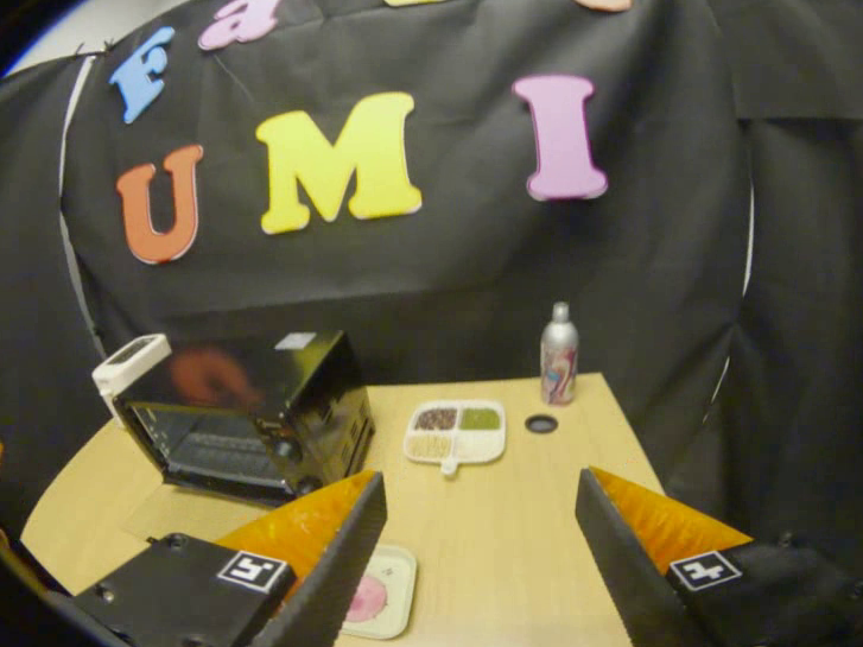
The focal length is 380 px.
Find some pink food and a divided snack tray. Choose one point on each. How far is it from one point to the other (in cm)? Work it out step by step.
Pink food: at (366, 607), depth ≈ 30.3 cm
Divided snack tray: at (456, 429), depth ≈ 63.2 cm
Offset in the image plane ≈ 18.1 cm
Depth offset = 63.2 − 30.3 = 32.9 cm
Straight-line distance = √(offset in the image plane² + depth offset²) = √(18.1² + 32.9²) = 37.6 cm
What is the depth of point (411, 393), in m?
0.79
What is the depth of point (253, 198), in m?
0.66
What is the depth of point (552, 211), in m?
0.71
